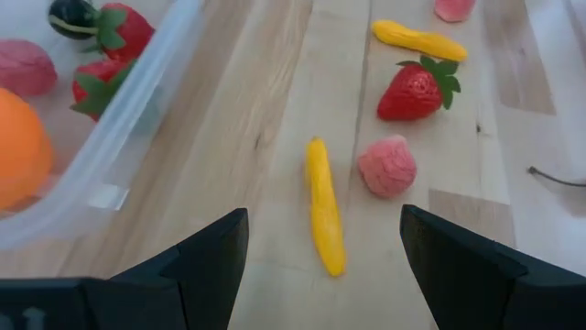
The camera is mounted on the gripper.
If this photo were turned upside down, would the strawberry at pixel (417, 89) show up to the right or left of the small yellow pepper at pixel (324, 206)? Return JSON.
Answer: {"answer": "left"}
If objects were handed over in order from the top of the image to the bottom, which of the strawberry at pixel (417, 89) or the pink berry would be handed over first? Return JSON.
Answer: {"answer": "the strawberry"}
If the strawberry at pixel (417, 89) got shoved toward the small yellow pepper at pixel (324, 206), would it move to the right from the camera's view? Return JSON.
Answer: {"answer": "no"}
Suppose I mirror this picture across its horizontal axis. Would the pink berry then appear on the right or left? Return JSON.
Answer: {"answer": "right"}
